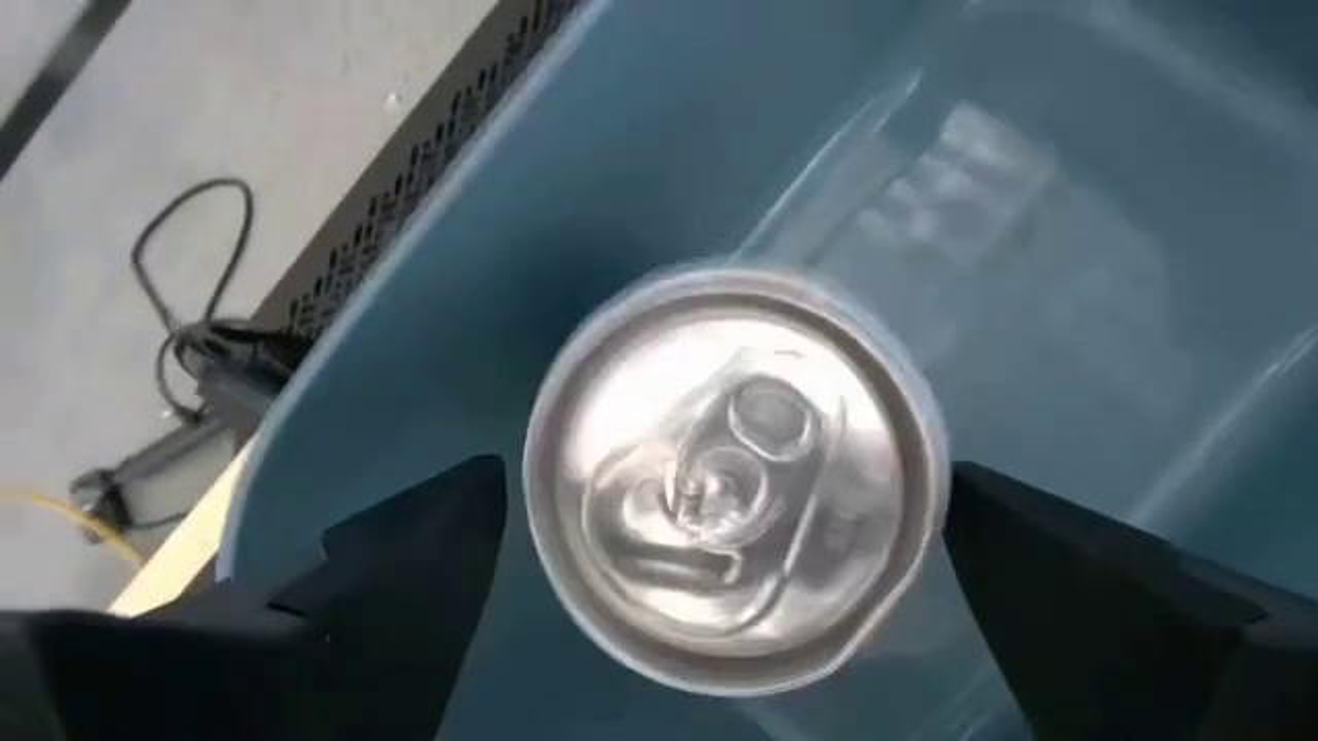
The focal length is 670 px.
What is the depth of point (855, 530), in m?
0.10
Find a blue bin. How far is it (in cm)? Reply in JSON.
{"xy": [1026, 163], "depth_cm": 20.0}
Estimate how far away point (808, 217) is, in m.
0.21
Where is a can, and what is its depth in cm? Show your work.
Position in the image: (734, 462)
Edge pixels: (542, 383), (920, 572)
Size in pixels = √((920 - 542)² + (572 - 383)²) = 423 px
True size ≈ 6.3 cm
Depth = focal length × true size / size in pixels = 670 × 6.3 / 423 = 10.0 cm
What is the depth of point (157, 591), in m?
0.23
